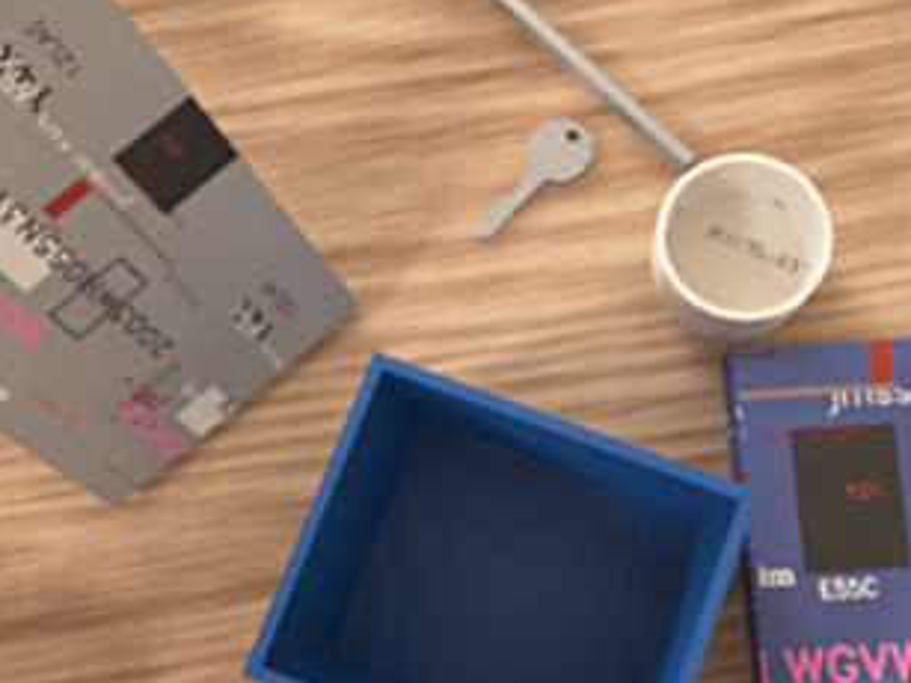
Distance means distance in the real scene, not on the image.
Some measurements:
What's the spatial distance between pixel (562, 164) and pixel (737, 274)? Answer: 6.0 cm
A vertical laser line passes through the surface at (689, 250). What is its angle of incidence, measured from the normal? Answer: 0°
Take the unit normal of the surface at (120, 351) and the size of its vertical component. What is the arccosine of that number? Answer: 61°
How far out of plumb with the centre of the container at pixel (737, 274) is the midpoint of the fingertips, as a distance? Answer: 13.7 cm
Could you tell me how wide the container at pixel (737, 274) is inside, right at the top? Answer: 4.2 cm
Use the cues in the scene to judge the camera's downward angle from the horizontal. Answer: 75°
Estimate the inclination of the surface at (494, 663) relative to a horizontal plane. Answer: 0°
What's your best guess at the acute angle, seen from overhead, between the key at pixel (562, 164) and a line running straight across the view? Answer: 55°
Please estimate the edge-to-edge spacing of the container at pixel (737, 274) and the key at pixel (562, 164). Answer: 2.8 cm
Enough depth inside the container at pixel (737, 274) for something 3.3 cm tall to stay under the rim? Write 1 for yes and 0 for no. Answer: 0
